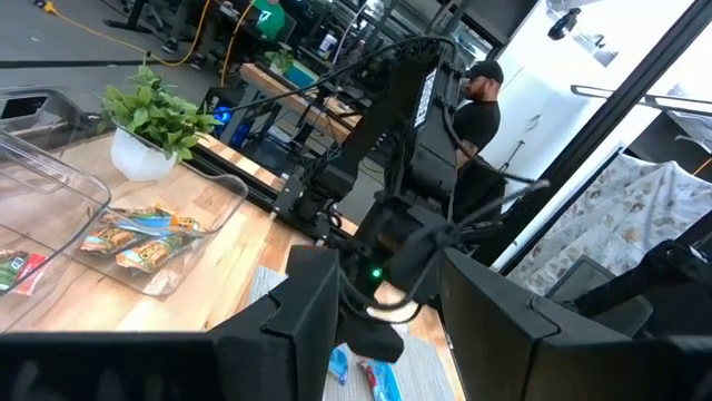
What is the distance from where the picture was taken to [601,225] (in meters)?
2.605

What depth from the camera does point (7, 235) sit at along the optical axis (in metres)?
0.360

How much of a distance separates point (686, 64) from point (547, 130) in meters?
1.621

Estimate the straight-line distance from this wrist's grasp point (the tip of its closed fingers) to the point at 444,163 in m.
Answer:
0.305

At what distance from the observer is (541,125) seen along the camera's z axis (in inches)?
188.73

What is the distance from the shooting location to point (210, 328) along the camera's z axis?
16.31 inches

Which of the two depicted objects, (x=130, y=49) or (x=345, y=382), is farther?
(x=130, y=49)

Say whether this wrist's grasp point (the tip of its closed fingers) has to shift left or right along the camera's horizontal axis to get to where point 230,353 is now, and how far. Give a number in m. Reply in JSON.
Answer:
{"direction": "left", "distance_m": 0.023}

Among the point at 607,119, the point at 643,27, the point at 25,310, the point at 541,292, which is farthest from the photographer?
the point at 643,27

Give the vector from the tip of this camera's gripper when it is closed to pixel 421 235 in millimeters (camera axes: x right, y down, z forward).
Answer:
(45, 9, 211)

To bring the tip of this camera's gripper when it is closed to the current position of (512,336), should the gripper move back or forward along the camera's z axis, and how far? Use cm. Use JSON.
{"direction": "back", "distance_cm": 4.5}

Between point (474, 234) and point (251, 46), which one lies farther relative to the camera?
point (251, 46)

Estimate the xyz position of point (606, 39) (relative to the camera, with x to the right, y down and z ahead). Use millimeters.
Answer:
(2889, -1910, 4147)

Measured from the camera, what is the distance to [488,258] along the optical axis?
29.87 inches

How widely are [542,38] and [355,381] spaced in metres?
5.389

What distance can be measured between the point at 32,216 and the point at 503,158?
17.132 feet

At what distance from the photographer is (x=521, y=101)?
15.842ft

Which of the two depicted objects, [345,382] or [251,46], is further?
[251,46]

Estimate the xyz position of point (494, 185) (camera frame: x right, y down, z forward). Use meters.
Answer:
(1.036, -0.140, 2.747)

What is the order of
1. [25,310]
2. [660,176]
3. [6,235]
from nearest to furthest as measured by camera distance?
1. [25,310]
2. [6,235]
3. [660,176]

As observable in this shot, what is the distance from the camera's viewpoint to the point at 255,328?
62 millimetres

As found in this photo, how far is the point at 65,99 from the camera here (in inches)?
20.34

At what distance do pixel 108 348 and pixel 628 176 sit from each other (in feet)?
10.836

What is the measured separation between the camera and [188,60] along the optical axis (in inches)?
178.29

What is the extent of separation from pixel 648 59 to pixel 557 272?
2.466m

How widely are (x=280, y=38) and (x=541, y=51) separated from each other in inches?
132.04

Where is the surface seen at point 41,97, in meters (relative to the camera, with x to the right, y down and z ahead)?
(-0.423, -0.142, 0.475)
